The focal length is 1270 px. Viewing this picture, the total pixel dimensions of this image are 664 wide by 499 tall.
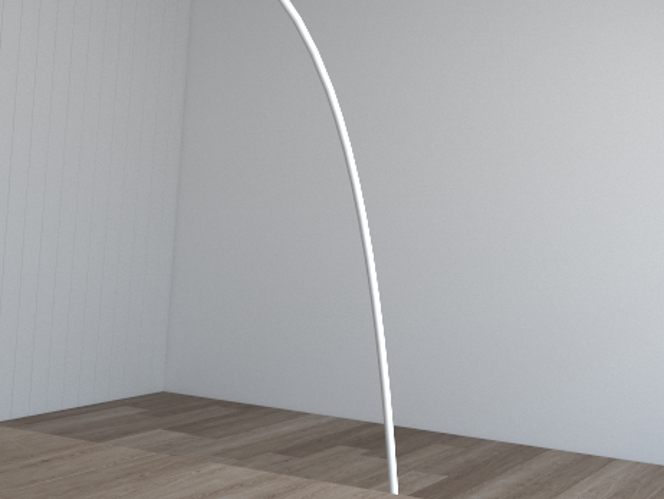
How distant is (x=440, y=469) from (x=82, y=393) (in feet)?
8.18

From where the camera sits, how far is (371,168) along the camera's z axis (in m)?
8.14

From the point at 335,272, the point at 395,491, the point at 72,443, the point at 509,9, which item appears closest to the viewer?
the point at 395,491

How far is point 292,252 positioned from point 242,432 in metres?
1.39

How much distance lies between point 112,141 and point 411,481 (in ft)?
10.0

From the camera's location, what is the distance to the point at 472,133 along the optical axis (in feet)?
25.7

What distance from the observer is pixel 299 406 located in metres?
8.37

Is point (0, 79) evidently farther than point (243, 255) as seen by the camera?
No

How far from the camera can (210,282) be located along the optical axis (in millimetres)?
8686

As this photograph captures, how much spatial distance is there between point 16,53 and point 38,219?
3.20 feet

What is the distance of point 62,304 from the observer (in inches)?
307

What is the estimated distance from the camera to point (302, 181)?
8361mm

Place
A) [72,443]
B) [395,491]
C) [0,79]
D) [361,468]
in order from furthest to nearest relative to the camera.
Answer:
1. [0,79]
2. [361,468]
3. [72,443]
4. [395,491]

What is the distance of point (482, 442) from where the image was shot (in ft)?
25.2

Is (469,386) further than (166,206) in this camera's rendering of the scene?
No

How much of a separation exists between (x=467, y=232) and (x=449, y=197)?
0.82 ft

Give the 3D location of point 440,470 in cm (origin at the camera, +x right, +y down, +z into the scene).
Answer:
(58, 118, 677)

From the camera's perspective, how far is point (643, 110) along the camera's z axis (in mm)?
7338

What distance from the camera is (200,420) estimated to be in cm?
782

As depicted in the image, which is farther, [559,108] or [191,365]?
[191,365]

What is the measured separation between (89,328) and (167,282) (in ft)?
2.81

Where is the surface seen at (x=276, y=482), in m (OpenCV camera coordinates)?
(-0.12, 0.53, 2.91)

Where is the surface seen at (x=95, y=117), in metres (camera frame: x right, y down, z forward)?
(-1.46, -0.82, 7.93)
